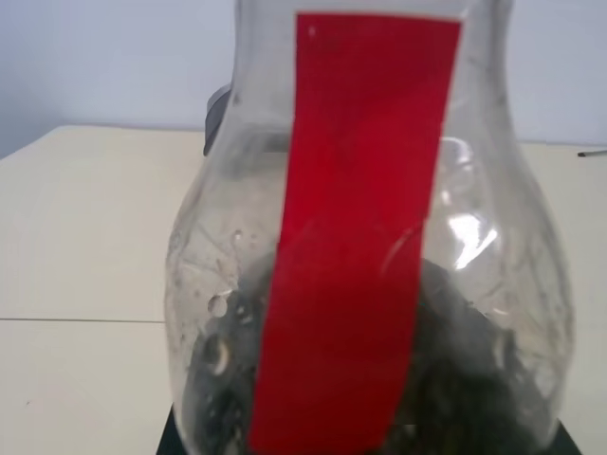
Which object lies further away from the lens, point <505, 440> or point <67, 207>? Point <67, 207>
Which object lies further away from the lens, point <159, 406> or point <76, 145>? Point <76, 145>
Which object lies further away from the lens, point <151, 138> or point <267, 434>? Point <151, 138>
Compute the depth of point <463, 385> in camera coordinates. 7.1 centimetres
